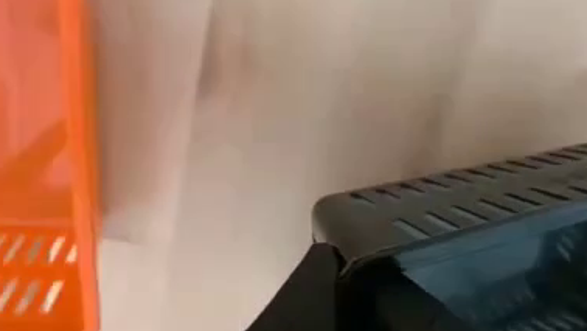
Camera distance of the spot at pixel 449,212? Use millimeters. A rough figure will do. 110
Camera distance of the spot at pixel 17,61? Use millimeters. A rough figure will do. 169
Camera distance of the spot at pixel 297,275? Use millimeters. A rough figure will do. 88
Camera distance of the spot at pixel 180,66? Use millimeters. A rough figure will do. 175
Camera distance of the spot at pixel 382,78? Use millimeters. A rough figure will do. 183
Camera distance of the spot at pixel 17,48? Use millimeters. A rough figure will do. 168
